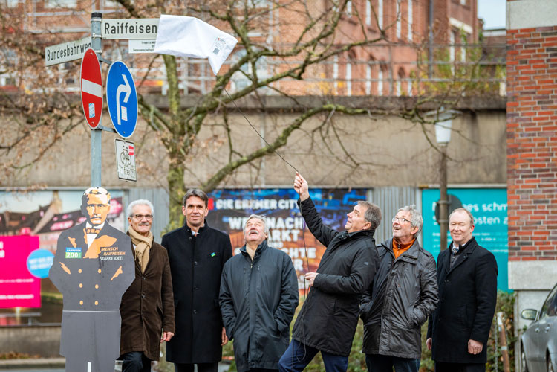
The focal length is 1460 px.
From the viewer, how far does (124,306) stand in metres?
12.9

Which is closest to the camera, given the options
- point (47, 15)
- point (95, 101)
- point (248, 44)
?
point (95, 101)

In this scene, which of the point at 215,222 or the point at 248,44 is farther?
the point at 215,222

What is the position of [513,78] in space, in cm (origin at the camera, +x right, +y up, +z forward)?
(348, 159, 2163)

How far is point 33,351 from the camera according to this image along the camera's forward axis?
2980cm

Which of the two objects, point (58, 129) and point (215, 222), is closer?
point (58, 129)

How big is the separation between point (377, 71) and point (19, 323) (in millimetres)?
11633

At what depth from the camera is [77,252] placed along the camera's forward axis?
11573mm

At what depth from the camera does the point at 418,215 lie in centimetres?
1333

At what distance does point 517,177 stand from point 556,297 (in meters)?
5.55

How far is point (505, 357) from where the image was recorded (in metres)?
18.3

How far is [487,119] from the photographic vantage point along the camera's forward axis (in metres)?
31.6

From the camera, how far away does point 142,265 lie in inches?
514

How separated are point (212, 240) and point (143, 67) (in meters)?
12.9

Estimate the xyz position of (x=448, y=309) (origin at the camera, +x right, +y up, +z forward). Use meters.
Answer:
(1.59, -1.15, 13.62)

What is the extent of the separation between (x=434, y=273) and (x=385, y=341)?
2.53 feet

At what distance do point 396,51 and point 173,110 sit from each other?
45363mm

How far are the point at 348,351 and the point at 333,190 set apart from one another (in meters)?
18.7

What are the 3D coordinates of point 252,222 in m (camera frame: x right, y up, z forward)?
(-0.25, -0.33, 13.57)

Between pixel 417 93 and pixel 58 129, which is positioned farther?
pixel 417 93

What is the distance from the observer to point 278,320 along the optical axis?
43.8 ft

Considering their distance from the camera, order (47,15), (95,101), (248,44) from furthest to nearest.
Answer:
(47,15) → (248,44) → (95,101)

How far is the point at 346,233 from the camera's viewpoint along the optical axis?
504 inches
